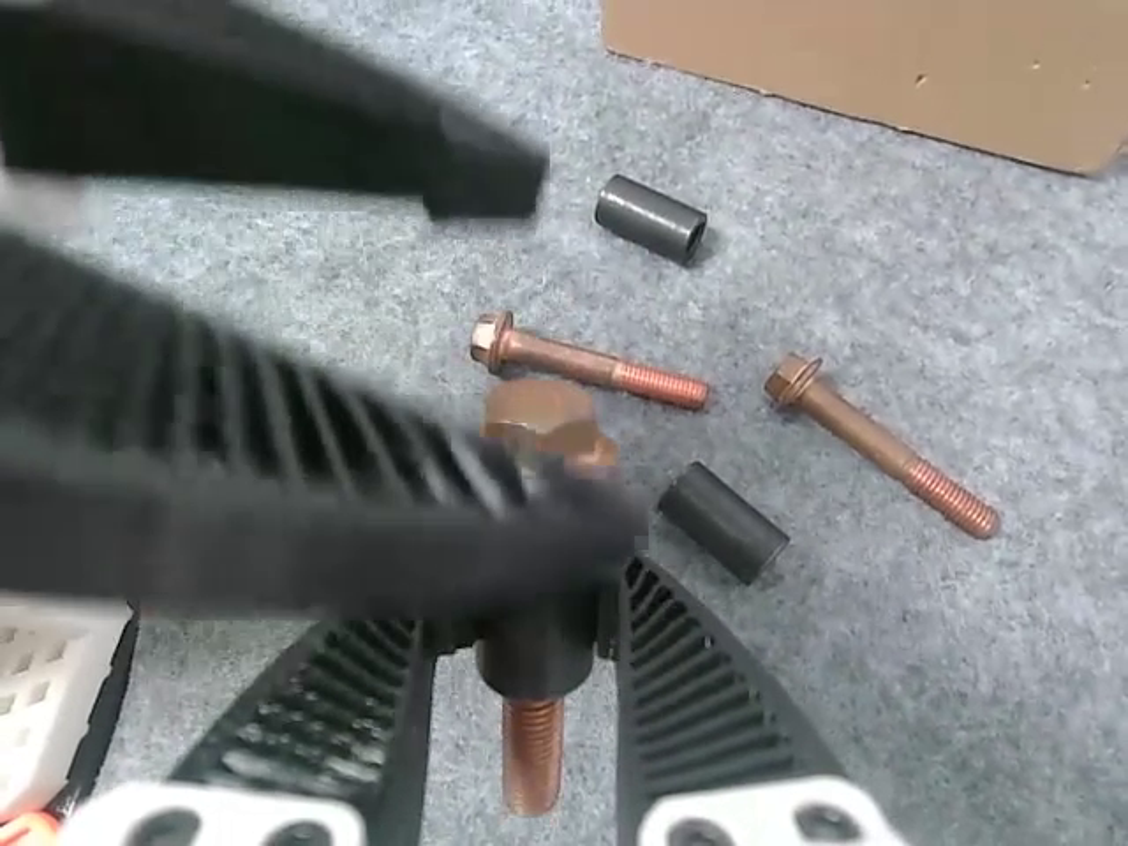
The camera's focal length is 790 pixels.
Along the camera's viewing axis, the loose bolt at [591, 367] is 0.245 m out.
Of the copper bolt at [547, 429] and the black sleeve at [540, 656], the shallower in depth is the copper bolt.
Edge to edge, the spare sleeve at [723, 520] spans 0.018 m.
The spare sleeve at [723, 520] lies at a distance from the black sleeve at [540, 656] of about 0.111 m.
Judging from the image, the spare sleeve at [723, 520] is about 0.034 m long.
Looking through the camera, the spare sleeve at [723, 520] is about 0.218 m away.
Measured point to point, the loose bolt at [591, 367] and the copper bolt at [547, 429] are 0.153 m apart.
